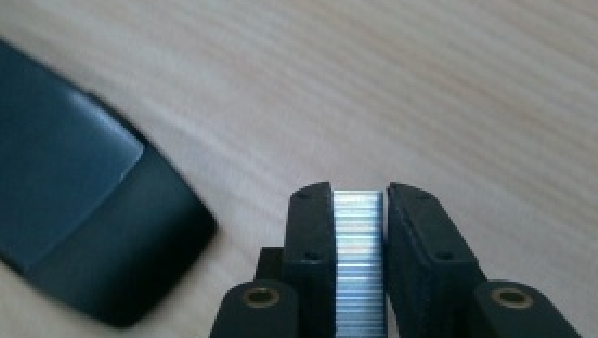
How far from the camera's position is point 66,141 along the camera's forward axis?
0.134 meters

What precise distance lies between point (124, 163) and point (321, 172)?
56 mm

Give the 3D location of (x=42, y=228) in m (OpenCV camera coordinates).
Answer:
(-0.066, 0.016, 0.124)

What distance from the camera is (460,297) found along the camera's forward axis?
0.238 feet

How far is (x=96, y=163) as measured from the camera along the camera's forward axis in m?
0.131

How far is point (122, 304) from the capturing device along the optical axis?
120mm

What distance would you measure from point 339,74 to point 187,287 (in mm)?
81

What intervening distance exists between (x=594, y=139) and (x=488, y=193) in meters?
0.039

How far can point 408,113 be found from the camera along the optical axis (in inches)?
5.84

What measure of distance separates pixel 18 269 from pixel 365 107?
0.107 m

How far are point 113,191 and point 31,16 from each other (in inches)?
3.49

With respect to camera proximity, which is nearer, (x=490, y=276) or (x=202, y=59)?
(x=490, y=276)

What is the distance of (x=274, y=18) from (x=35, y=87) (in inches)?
3.08

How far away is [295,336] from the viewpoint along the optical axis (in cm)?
6.1

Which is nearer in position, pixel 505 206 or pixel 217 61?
pixel 505 206

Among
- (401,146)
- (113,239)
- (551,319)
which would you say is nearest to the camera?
(551,319)

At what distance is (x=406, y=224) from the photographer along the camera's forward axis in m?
0.085

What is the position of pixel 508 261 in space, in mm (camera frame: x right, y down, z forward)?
(59, 26, 128)

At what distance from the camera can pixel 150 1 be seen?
173 millimetres

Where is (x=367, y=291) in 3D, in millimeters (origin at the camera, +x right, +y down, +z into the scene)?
(14, 25, 95)

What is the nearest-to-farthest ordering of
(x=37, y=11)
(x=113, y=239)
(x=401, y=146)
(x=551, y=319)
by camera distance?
1. (x=551, y=319)
2. (x=113, y=239)
3. (x=401, y=146)
4. (x=37, y=11)

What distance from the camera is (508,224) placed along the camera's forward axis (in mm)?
132

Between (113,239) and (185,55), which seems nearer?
(113,239)
